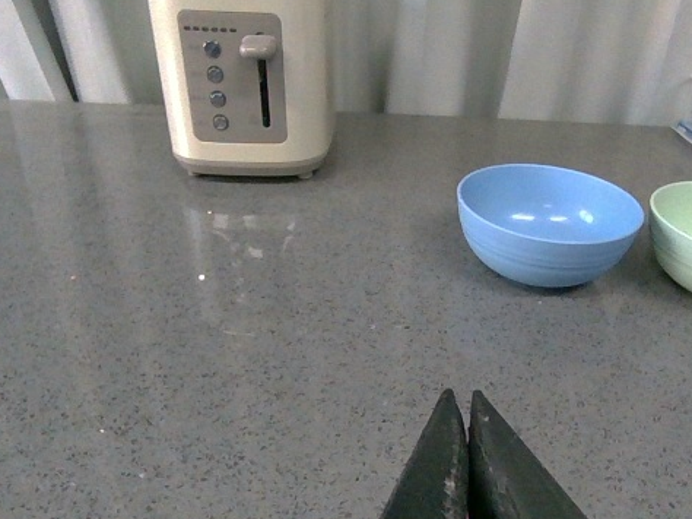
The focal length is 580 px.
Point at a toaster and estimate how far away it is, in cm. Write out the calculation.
Location: (243, 21)
Edges: (158, 65), (330, 65)
Size in the image = 330 - 158 = 172 px
True size ≈ 14.6 cm
Distance = focal length × true size / size in the image = 580 × 14.6 / 172 = 49.2 cm
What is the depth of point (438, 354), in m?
0.355
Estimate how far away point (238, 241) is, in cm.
46.6
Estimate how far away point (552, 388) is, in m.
0.334
